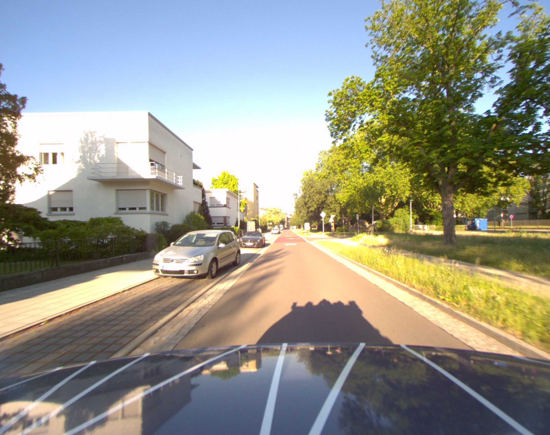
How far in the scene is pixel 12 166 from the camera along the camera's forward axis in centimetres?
1043

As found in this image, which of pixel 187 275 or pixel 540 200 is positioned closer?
pixel 187 275

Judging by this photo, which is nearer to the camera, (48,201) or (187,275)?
(187,275)

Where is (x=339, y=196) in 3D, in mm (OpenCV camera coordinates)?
(10550, -3306, 37063)

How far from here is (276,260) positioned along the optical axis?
1168 centimetres

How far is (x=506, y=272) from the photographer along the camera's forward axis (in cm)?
661

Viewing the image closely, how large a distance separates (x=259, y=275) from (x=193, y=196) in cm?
1817

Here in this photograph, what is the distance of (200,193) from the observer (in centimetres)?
2585

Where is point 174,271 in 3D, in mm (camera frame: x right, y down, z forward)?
(-2726, 1492, 6341)

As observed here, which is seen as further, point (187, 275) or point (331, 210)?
point (331, 210)

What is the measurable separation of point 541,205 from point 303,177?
2041 inches

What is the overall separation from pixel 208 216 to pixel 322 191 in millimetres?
18380

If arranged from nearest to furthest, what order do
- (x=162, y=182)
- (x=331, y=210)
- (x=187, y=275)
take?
(x=187, y=275) < (x=162, y=182) < (x=331, y=210)

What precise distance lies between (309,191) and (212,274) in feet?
106

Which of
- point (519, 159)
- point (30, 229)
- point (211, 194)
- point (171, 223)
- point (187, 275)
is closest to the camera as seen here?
point (187, 275)

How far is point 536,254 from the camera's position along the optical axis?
858cm

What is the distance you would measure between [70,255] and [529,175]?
74.9 feet

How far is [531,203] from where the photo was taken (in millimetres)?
49722

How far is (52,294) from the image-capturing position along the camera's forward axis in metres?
5.88

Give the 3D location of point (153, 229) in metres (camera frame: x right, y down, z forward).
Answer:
(-8.75, 0.89, 17.06)

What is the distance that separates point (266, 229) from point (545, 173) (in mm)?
67652

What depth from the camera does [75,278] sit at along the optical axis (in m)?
7.31

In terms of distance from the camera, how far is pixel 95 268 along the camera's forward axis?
8.02 metres
